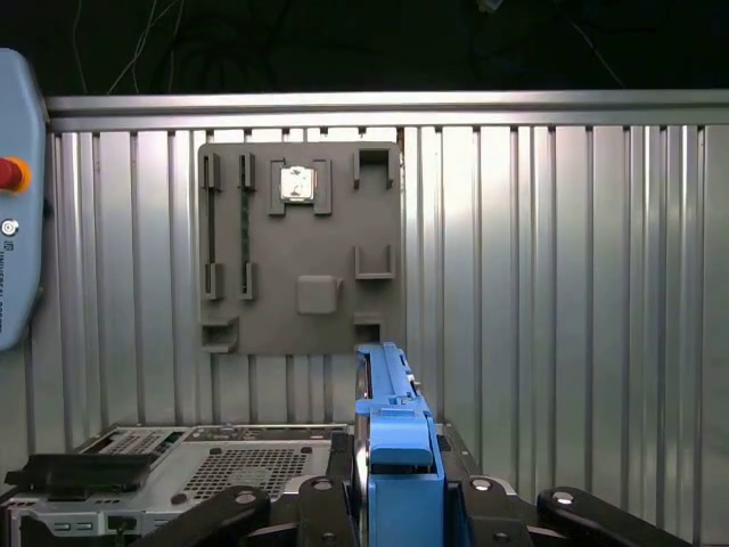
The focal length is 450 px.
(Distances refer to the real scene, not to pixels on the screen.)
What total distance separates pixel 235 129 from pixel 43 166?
0.618 ft

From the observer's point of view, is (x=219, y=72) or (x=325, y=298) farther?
(x=219, y=72)

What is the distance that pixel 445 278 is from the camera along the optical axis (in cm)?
47.3

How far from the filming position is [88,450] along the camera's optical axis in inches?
15.89

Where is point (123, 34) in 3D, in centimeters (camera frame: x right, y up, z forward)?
(-69.8, 71.0, 129.1)

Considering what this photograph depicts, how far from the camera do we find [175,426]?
0.476 m

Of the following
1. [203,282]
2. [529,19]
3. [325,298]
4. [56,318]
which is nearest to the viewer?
[325,298]

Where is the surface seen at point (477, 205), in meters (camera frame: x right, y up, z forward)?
(0.119, 0.078, 0.474)

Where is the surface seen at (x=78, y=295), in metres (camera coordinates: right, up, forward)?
(-0.303, -0.017, 0.471)

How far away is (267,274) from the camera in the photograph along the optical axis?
465 mm

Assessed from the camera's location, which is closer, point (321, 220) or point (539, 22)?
point (321, 220)

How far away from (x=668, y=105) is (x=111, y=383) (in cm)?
66.0

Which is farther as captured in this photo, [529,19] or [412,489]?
[529,19]

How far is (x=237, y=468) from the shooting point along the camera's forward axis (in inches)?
14.42

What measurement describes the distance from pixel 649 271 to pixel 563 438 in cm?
20.0

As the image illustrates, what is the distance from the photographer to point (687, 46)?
4.242ft

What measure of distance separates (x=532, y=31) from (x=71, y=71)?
1342mm

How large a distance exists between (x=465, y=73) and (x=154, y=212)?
1100 millimetres

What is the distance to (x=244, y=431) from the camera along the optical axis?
450 millimetres

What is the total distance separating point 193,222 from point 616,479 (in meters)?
0.528

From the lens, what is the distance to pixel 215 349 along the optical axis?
1.411 ft

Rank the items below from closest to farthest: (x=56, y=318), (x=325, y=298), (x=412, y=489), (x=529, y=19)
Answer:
(x=412, y=489) → (x=325, y=298) → (x=56, y=318) → (x=529, y=19)

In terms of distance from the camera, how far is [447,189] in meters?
0.471
